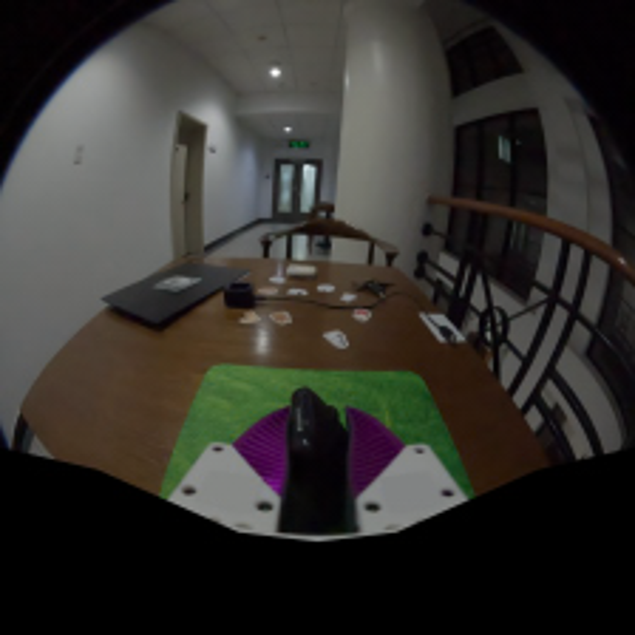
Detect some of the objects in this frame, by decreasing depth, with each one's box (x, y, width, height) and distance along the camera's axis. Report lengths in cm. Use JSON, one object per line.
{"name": "wooden chair", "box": [261, 218, 139, 48], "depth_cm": 128.3}
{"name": "small sticker", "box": [352, 309, 19, 14], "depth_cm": 43.1}
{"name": "black power adapter", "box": [224, 283, 31, 26], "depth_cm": 42.2}
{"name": "white card", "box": [420, 312, 45, 31], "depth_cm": 41.9}
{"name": "black laptop", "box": [102, 264, 145, 65], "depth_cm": 40.7}
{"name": "small sticker", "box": [269, 312, 23, 14], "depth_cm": 39.9}
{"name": "white card", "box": [323, 332, 26, 17], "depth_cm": 36.1}
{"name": "green mat", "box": [162, 366, 311, 133], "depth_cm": 23.3}

